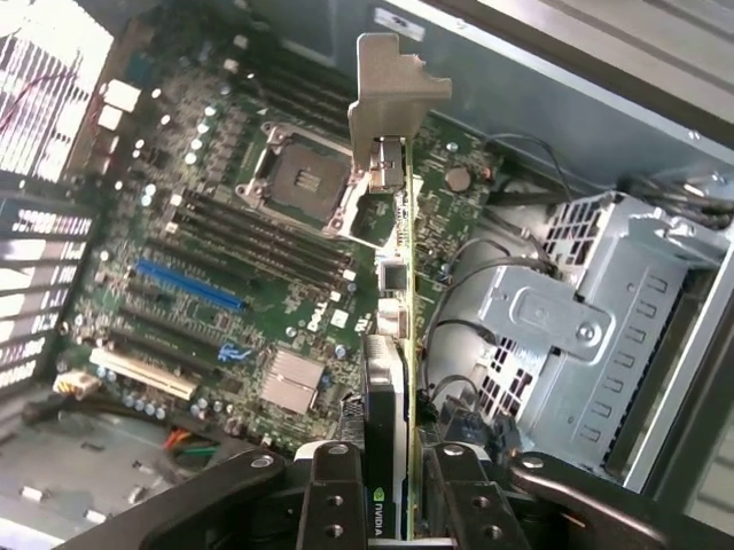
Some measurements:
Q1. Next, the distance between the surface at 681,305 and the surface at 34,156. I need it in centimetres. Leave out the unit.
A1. 51.2

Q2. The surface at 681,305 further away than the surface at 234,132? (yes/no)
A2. No

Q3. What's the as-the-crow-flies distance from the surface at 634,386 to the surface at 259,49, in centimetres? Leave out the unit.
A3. 37.9

